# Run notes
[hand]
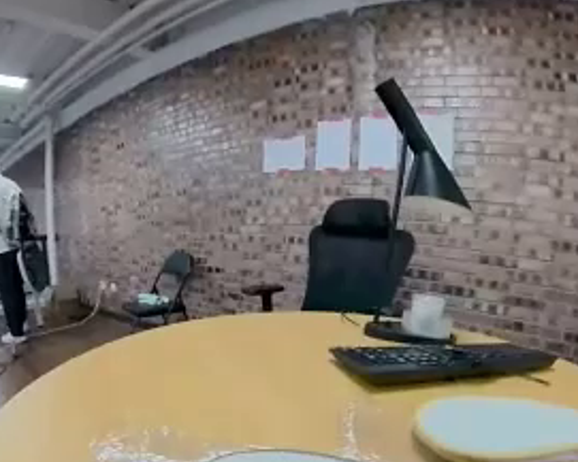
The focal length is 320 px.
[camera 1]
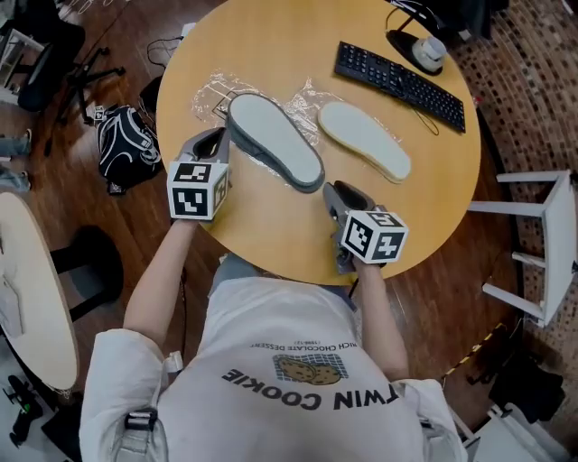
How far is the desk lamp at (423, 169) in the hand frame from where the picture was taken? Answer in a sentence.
It's roughly 2.2 feet from the lens.
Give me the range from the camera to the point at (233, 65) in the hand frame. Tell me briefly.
8.1 feet.
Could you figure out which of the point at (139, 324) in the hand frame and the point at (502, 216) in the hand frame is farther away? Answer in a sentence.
The point at (139, 324) in the hand frame is more distant.
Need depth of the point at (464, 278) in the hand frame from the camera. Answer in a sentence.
The point at (464, 278) in the hand frame sits about 5.3 feet away.
